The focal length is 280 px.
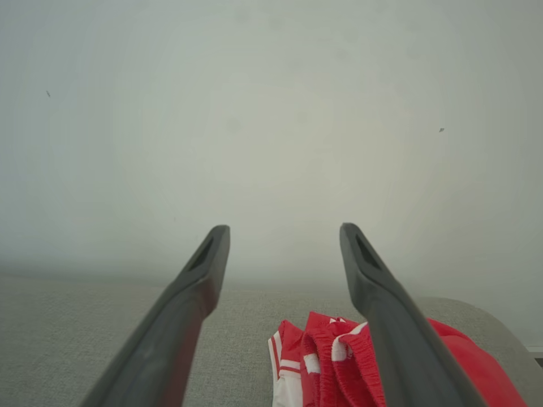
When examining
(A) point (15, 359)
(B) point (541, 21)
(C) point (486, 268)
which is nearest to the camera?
(A) point (15, 359)

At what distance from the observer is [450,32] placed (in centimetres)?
29.8

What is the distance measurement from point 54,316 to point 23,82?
0.296 m

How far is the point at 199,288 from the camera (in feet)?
0.268

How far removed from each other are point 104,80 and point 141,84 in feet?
0.126

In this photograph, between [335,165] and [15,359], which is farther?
[335,165]

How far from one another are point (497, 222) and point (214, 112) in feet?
1.384

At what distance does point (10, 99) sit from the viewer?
1.244ft

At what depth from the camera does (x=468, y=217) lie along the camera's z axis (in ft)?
1.241

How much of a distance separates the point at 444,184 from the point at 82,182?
1.684ft

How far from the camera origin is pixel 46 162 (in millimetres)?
409

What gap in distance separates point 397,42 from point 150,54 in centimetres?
27.8

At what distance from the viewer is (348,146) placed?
365mm

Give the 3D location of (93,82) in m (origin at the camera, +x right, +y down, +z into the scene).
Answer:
(-0.206, -0.140, 0.331)

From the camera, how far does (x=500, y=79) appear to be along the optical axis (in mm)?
305

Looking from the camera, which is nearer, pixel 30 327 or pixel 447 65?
pixel 30 327

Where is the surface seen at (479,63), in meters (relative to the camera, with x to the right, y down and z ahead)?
(0.243, -0.165, 0.302)

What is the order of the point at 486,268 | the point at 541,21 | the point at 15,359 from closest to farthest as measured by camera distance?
the point at 15,359
the point at 541,21
the point at 486,268

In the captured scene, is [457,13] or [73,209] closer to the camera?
[457,13]

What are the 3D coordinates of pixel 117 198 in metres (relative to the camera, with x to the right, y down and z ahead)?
(-0.227, -0.007, 0.429)

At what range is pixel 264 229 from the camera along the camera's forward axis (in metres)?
0.425

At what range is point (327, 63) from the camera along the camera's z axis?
0.326 metres

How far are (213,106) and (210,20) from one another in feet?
0.308
